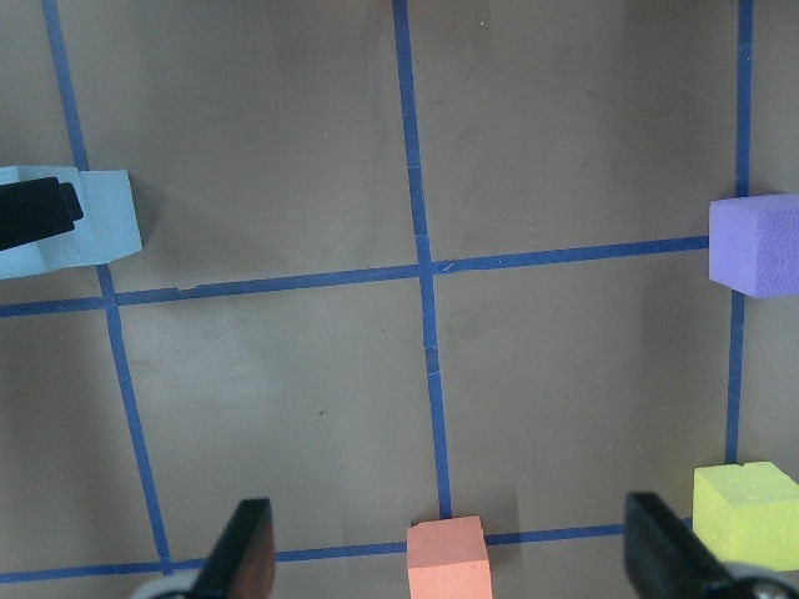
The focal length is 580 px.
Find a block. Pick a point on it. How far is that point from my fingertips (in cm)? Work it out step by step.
Where the fingertips would meet: pixel (444, 508), depth ~ 16.0 cm
Block: pixel (447, 555), depth ~ 44.0 cm
Ahead = object depth - fingertip depth = 44.0 - 16.0 = 28.0 cm
Right of the fingertips ~ 2.3 cm
Down from the fingertips ~ 13.7 cm
Straight-line distance = sqrt(ahead**2 + right**2 + down**2) = sqrt(28.0**2 + 2.3**2 + 13.7**2) = 31.3 cm
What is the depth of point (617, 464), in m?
0.47
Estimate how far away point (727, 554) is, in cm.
43.2
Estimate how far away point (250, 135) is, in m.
0.42
